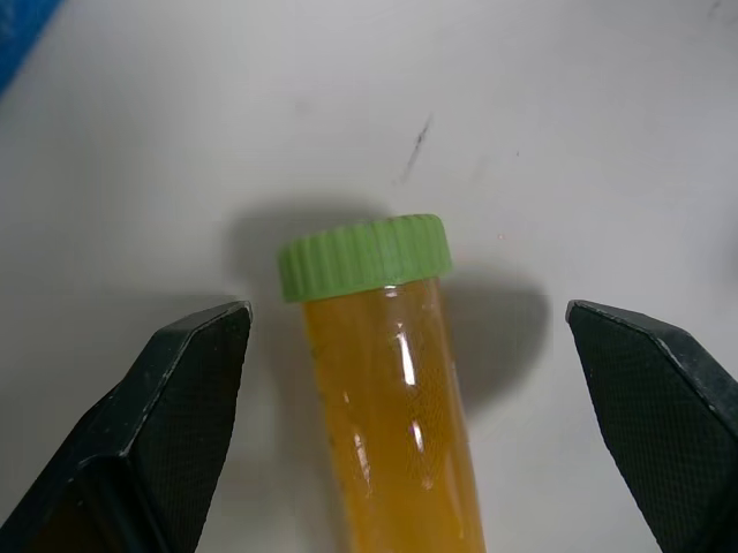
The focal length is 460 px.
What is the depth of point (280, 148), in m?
0.109
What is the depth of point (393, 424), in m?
0.089
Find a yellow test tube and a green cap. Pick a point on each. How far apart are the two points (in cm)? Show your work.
Yellow test tube: at (386, 391), depth ≈ 9.0 cm
Green cap: at (362, 256), depth ≈ 8.3 cm
Gap across the image ≈ 2.6 cm
Depth gap = 9.0 - 8.3 = 0.7 cm
Total distance = sqrt(gap across the image^2 + depth gap^2) = sqrt(2.6^2 + 0.7^2) = 2.7 cm
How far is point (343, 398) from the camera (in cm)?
9.2
